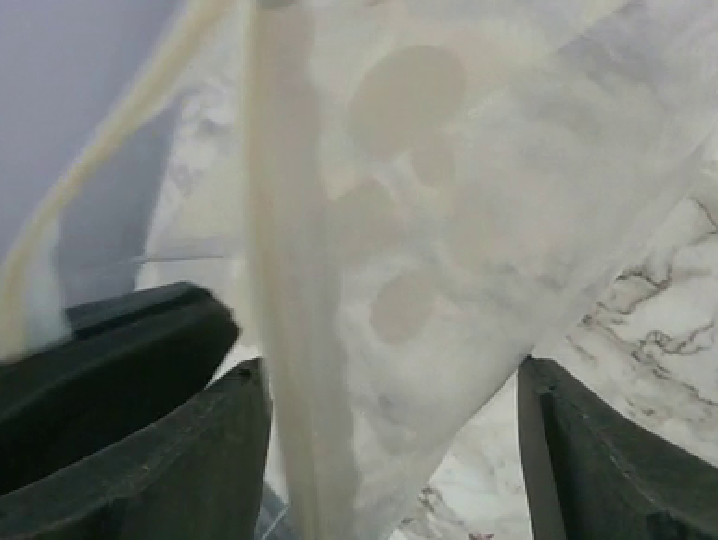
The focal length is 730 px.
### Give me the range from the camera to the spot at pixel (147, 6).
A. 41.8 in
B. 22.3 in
B.

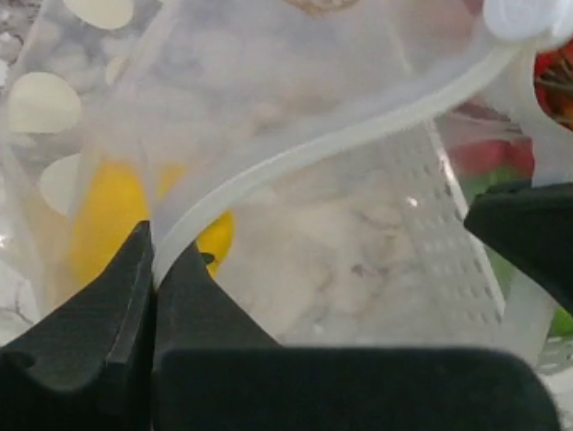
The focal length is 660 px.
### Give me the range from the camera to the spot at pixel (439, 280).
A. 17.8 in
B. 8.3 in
A.

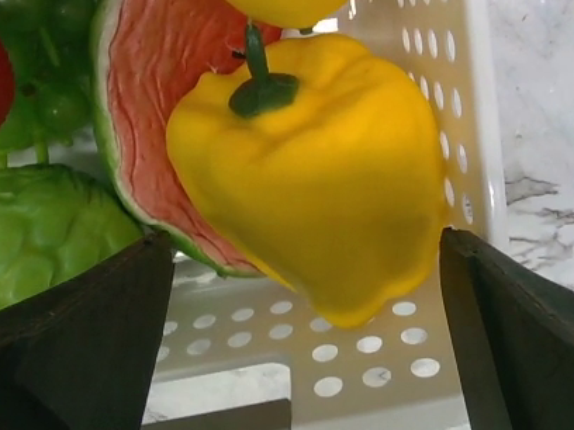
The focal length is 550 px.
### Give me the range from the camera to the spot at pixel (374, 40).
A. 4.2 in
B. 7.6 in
B.

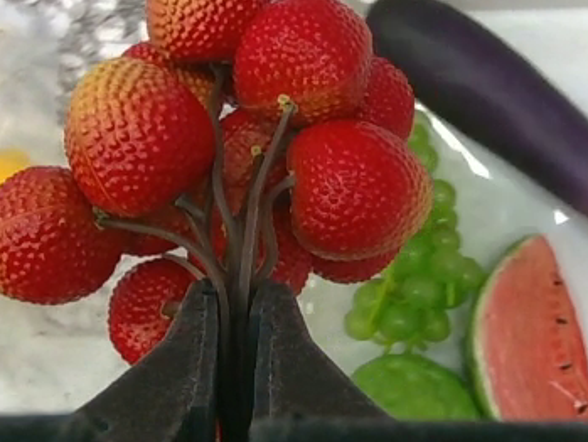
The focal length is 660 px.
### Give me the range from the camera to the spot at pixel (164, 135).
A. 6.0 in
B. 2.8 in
A.

